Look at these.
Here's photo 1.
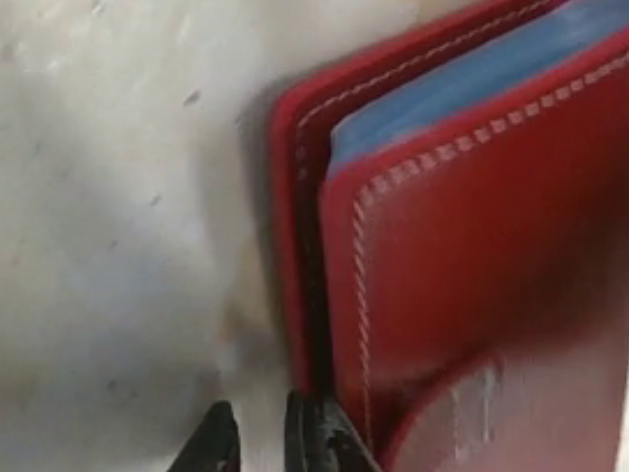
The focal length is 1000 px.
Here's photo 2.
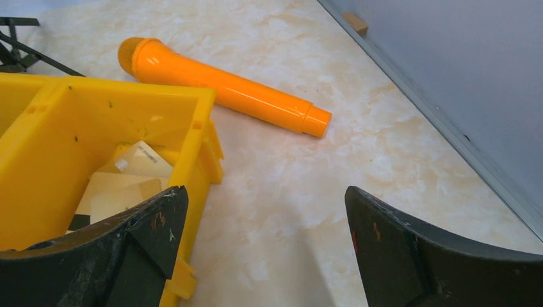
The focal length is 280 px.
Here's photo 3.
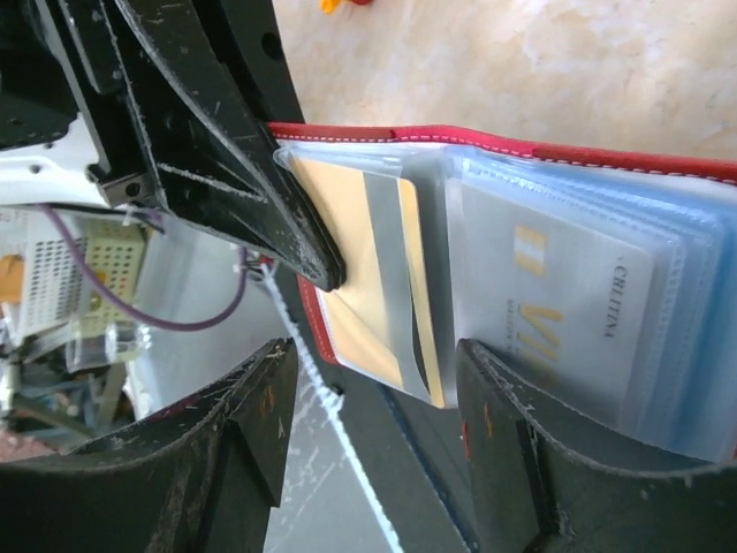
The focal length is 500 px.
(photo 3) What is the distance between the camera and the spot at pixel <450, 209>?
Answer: 13.0 centimeters.
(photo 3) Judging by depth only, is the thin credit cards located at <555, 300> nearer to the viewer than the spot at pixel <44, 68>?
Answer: Yes.
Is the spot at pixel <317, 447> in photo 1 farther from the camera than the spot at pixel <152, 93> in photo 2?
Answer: No.
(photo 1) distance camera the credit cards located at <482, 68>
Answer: 14.4 centimeters.
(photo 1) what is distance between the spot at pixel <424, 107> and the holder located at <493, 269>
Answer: 2.8 centimeters.
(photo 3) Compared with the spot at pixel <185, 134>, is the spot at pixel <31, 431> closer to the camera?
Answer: No.
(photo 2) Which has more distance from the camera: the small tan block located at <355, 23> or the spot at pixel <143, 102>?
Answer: The small tan block located at <355, 23>.
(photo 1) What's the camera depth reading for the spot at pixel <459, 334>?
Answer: 15.0 centimeters.
